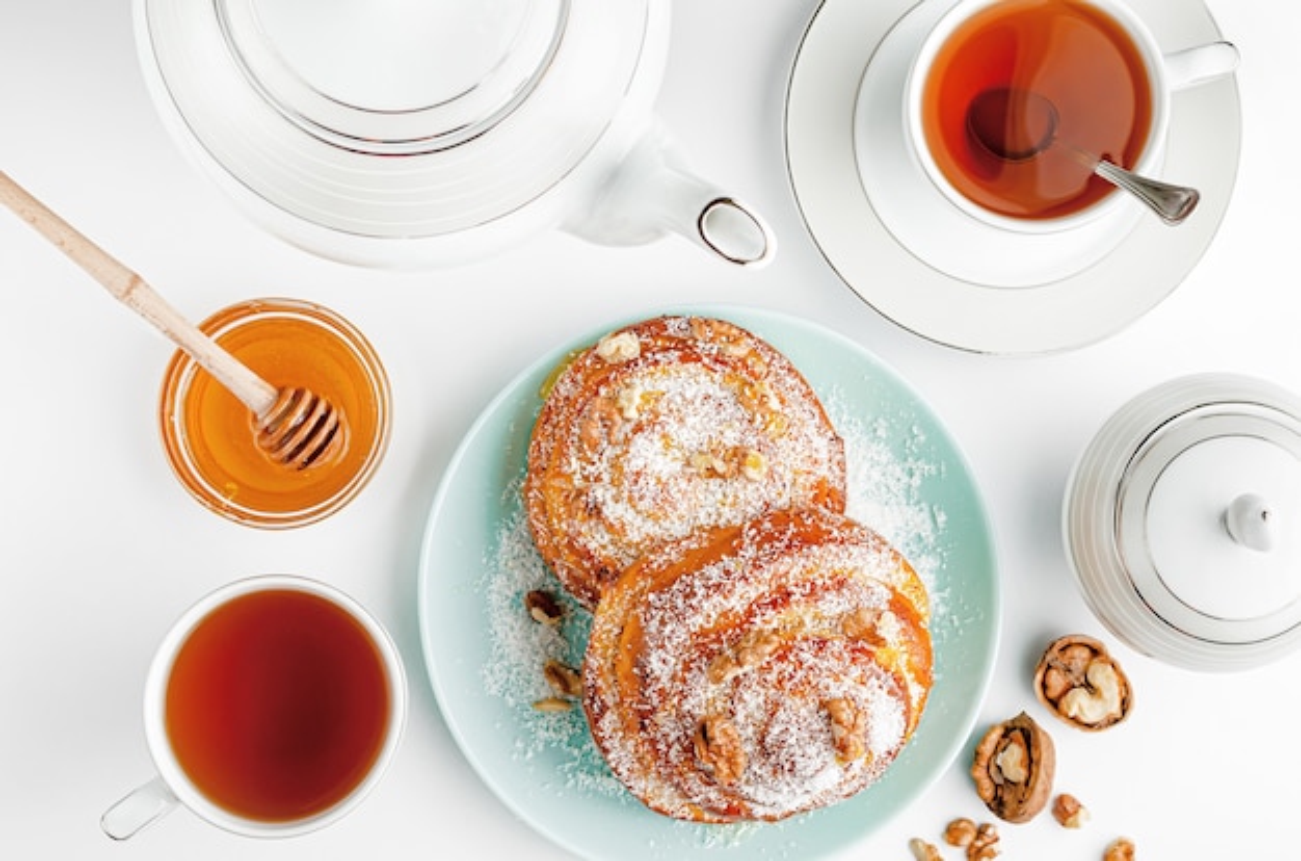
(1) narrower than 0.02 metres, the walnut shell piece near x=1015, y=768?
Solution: no
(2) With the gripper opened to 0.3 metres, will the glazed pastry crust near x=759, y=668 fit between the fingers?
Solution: yes
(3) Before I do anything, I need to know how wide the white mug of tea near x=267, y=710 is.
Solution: 0.090 metres
